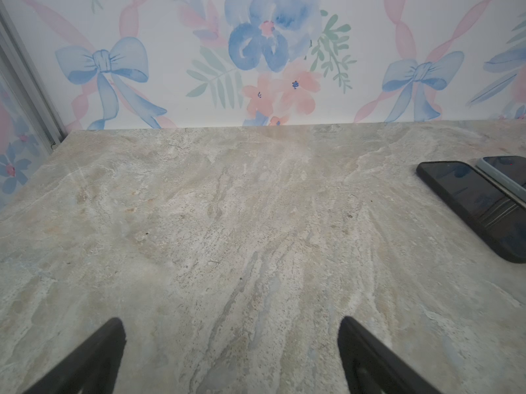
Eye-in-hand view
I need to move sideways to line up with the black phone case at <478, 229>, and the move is 0.278 meters to the right.
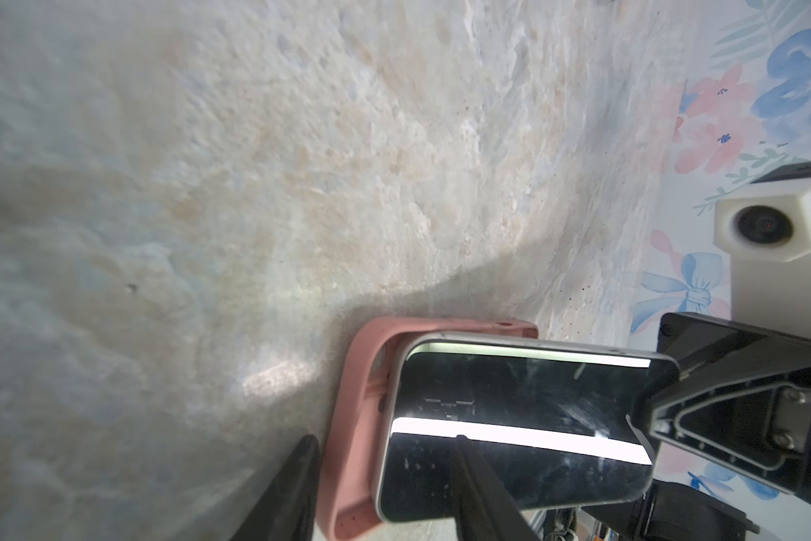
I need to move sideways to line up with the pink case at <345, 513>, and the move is 0.013 meters to the left.
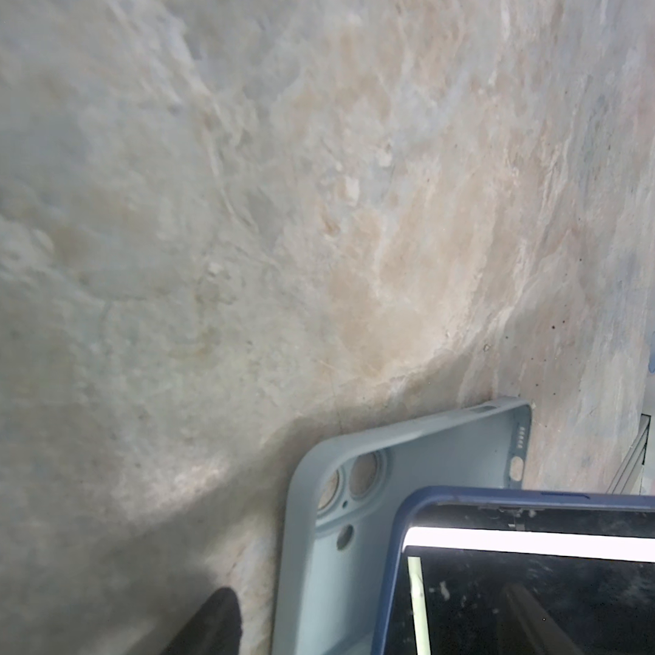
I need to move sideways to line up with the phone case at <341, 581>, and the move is 0.008 meters to the left.
